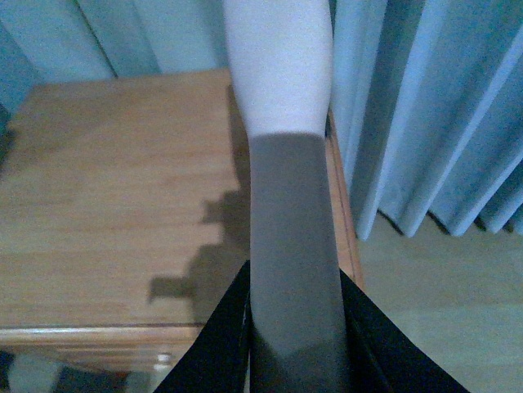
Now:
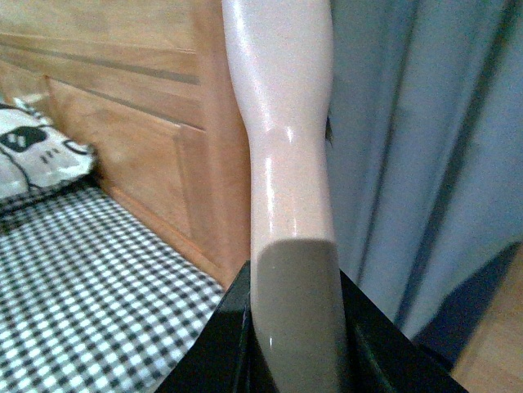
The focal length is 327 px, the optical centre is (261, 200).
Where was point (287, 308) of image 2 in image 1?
moved
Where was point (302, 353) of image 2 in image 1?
moved
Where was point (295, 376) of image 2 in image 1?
moved
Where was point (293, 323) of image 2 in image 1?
moved
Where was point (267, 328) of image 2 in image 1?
moved
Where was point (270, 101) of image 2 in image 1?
moved
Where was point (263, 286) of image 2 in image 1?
moved
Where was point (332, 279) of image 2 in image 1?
on the gripper
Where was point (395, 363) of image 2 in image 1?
on the gripper
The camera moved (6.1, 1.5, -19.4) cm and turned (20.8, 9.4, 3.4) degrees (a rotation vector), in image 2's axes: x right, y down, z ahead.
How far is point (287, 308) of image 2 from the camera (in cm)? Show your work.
In image 1: it moved, so can't triangulate
Depth by eye: about 7.3 cm
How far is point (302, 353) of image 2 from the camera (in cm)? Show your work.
In image 1: it moved, so can't triangulate
Depth by eye: about 7.0 cm
